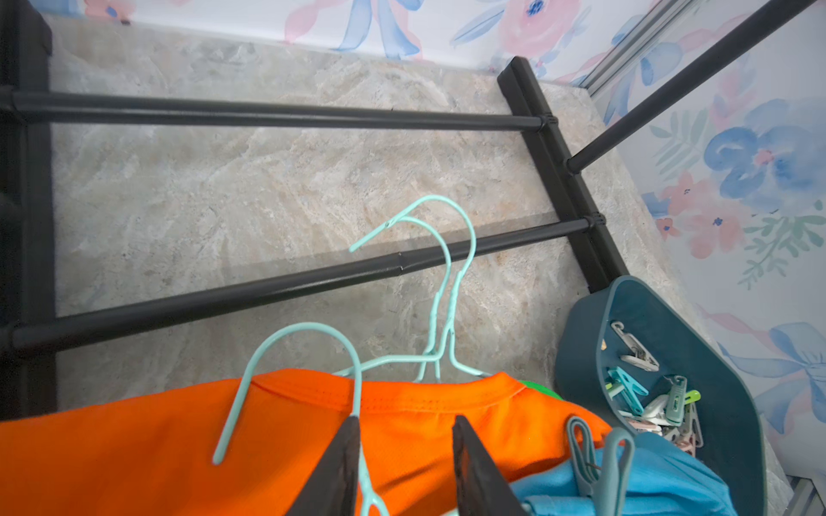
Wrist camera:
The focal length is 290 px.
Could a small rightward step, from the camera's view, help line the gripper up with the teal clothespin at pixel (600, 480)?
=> yes
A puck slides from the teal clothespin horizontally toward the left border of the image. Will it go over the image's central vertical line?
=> yes
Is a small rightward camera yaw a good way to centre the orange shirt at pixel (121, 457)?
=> no
